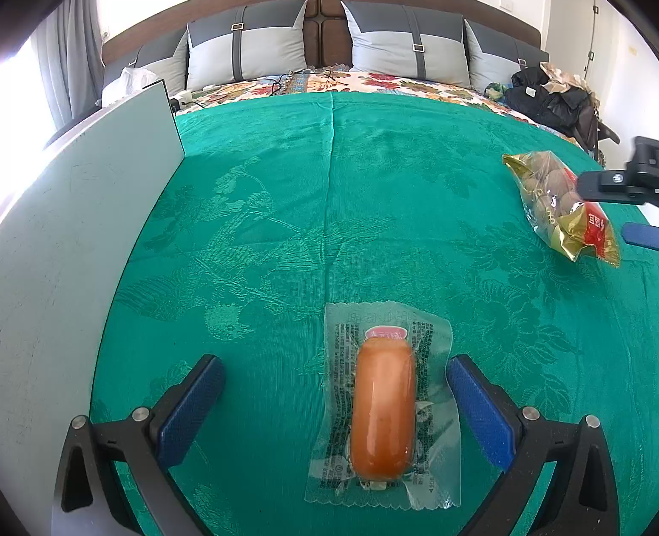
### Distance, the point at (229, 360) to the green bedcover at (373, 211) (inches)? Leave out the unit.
5.1

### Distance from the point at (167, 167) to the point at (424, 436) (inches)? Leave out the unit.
11.7

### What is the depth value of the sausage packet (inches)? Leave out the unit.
3.2

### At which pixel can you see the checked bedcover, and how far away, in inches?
not visible

